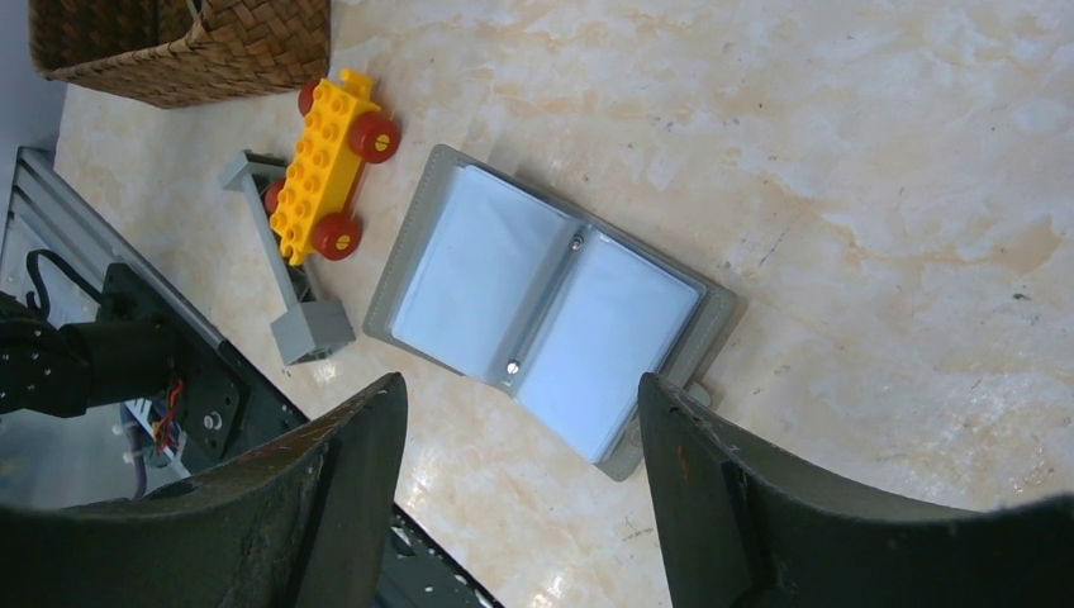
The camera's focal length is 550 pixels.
**Question:** Edge to edge, how wide is the red wheel at (374, 132)?
**Answer:** 1.1 inches.

**Question:** What is the distance between the brown woven tray at (158, 56) and the red wheel at (374, 132), measured point to point?
**Answer:** 5.0 inches.

